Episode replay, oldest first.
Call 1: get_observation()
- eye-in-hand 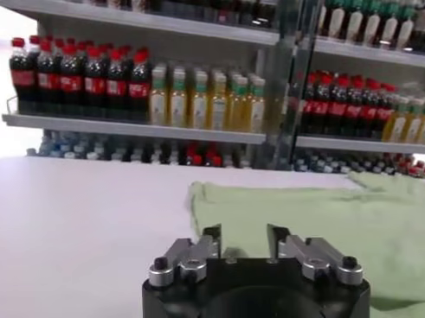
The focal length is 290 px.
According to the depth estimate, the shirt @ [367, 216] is 17 in from the camera.
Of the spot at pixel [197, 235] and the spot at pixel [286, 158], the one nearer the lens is the spot at pixel [197, 235].
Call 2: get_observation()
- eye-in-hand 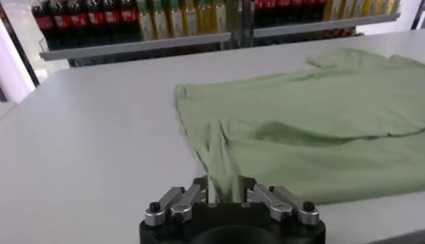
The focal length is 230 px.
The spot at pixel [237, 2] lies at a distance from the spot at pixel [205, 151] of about 38 in.
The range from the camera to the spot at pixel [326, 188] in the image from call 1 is 19 in.
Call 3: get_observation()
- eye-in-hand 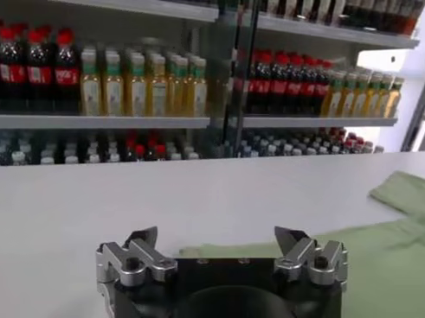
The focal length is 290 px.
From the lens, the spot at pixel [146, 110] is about 38 in away.
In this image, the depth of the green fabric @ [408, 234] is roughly 14 in.
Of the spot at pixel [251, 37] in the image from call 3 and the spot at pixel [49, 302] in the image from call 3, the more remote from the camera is the spot at pixel [251, 37] in the image from call 3.
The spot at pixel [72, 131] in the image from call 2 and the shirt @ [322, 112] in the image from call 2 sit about 16 in from each other.
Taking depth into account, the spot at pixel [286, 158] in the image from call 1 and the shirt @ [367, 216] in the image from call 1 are 25 in apart.
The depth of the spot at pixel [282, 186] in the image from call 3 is 17 in.
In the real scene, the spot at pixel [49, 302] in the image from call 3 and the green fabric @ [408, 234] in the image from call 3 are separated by 16 in, point to point.
